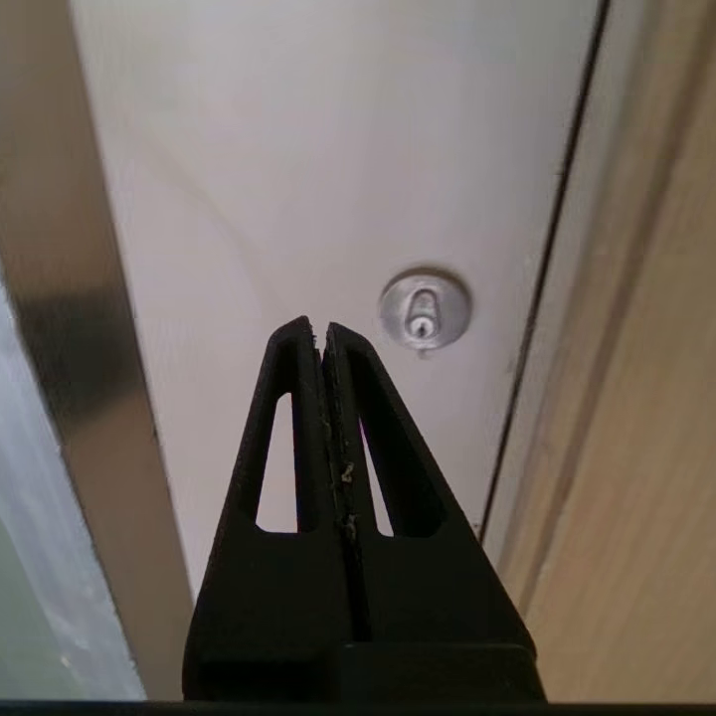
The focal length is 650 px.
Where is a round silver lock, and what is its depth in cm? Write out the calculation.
Pixel: (427, 306)
Edge pixels: (381, 323), (468, 294)
Size in pixels = sqrt((468 - 381)**2 + (323 - 294)**2) = 92 px
Physical size ~ 5.0 cm
Depth = focal length * physical size / size in pixels = 650 * 5.0 / 92 = 35.3 cm
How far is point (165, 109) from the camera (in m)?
0.337
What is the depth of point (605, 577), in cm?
23.2
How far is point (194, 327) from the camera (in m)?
0.418
